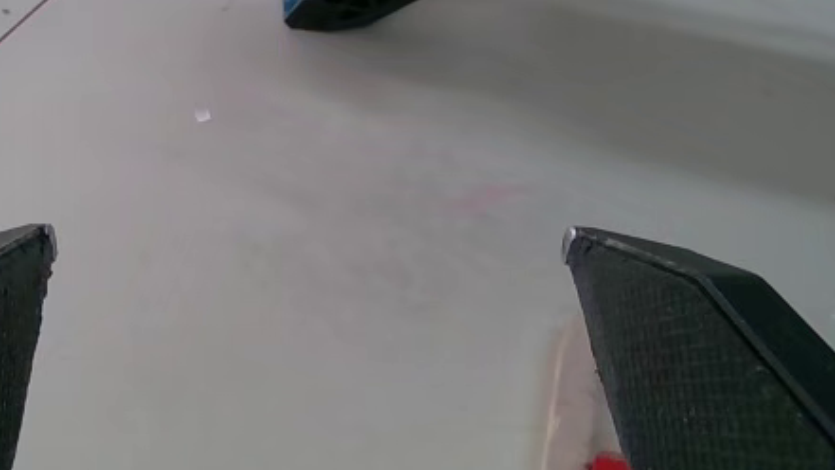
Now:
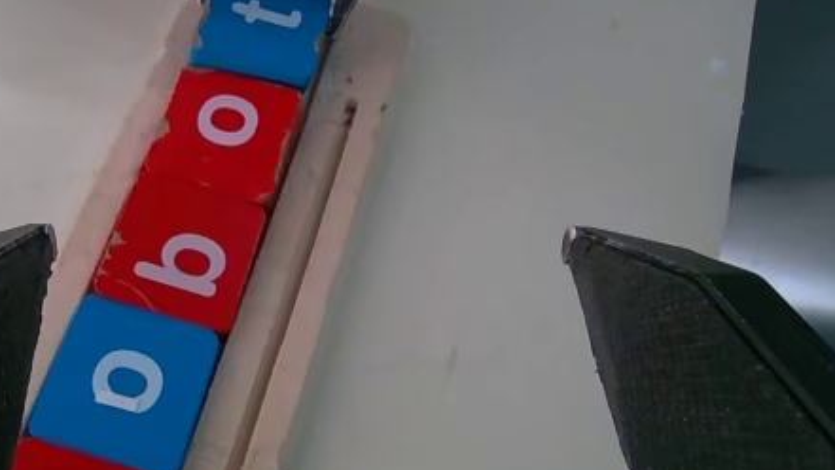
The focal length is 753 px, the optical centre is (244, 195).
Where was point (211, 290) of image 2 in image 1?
out of view
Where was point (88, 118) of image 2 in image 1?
[493, 461]
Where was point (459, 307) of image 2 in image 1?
out of view
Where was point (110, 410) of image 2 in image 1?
out of view
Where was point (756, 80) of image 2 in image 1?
out of view
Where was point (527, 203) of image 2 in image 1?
out of view
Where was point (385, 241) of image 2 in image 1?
out of view
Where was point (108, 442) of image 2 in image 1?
out of view
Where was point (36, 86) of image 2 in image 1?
[426, 418]
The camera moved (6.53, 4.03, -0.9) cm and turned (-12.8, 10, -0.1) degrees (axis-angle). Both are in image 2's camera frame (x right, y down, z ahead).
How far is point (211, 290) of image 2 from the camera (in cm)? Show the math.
Same point in image 1: out of view, so can't triangulate
Depth by eye ≈ 16.1 cm
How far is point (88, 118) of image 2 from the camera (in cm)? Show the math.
Same point in image 1: (493, 461)
Lens distortion: small
Corrected for the turn = (493, 461) rotated by (12.8, -10, 0.1) degrees = (345, 276)
Parallax in x = 345 − 88 = 257 px
Pixels from centre = 345 − 244 = 101 px
Depth = (focal length × move right − pixels from centre × move ahead) / parallax = (753 × 6.53 − 101 × (-0.9)) / 257 = (4917.09 − (-90.9)) / 257 = 5007.99 / 257 = 19.5 cm
